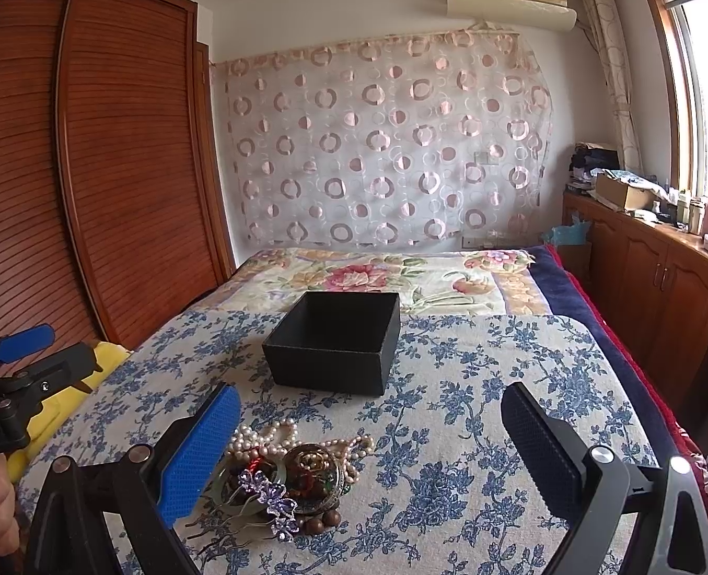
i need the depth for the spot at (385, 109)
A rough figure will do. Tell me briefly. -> About 1.9 m from the camera.
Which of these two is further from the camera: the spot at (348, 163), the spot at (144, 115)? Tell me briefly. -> Farther: the spot at (348, 163)
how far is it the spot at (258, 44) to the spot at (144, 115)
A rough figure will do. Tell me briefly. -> My estimate is 1.4 m.
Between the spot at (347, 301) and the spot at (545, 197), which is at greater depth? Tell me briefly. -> Looks like the spot at (545, 197).
